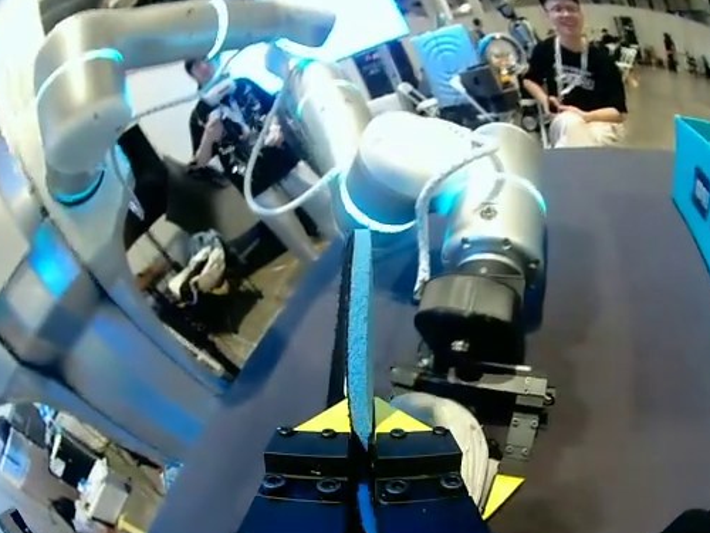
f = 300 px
nearer item, the point at (443, 46) vs the insole at (358, 326): The insole at (358, 326).
extra depth of the point at (354, 94) over the point at (595, 236): 8 centimeters.
distance camera to the point at (203, 469): 29 centimeters.
the point at (269, 407) z-depth: 34 centimeters.
farther one between the point at (554, 283) and the point at (172, 368): The point at (172, 368).
